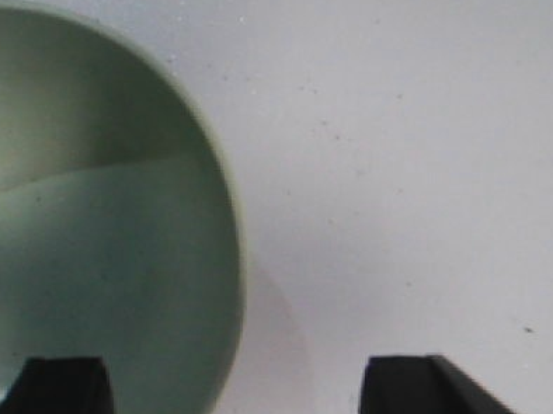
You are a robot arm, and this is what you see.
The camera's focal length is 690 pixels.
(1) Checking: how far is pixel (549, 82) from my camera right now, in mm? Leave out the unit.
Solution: 242
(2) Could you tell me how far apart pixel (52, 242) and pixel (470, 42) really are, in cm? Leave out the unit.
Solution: 15.6
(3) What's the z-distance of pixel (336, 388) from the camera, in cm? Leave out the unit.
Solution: 21.8
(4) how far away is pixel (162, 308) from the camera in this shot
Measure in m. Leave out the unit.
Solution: 0.215
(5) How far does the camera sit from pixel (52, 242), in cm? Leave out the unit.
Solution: 22.2
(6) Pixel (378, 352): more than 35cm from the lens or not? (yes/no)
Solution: no
